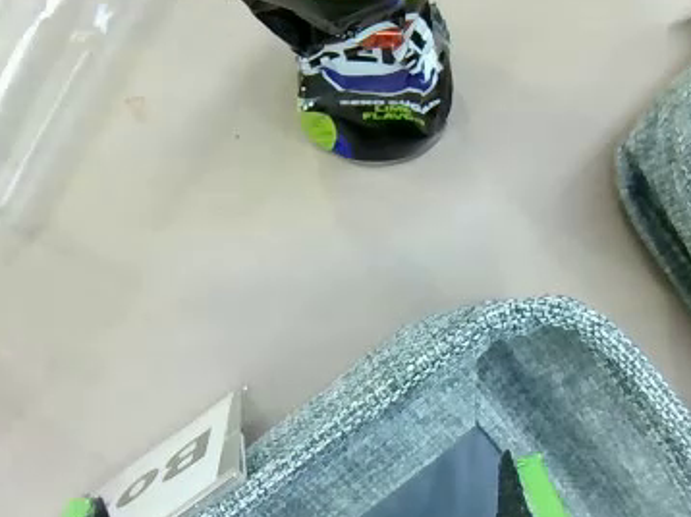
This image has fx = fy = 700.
### Please determine how far apart pixel (616, 274) and pixel (626, 473) are. Use centimetres.
8.1

### Estimate the distance between the camera and pixel (249, 203). Use centimetres.
25.9

### How far does the camera sit from pixel (626, 473)? Use centimetres.
19.1

### How far off is pixel (616, 274) from whoever took this picture? Use centimetres.
24.6

### Measure the straight-line distance from pixel (138, 245) to pixel (114, 369). Use centimetres.
4.8

### Distance of pixel (110, 442) from the lens? Use centimetres.
24.7

### Are the camera and pixel (138, 245) more than 20 centimetres apart? (yes/no)
yes

### Distance of pixel (249, 203) relative to pixel (155, 120)? Use centimetres.
5.3

